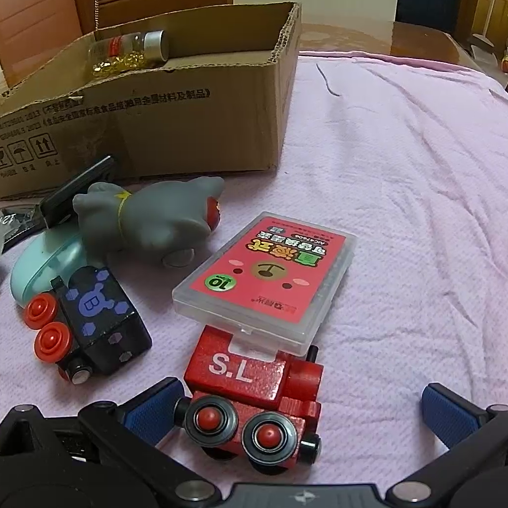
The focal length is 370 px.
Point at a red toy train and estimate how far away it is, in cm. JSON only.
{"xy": [257, 407], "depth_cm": 12.2}
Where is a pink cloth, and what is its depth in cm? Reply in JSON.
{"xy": [490, 280], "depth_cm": 18.0}
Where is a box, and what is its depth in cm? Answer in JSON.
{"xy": [211, 111], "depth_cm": 18.0}
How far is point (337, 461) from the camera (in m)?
0.133
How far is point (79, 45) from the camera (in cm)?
27.7
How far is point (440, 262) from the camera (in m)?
0.186
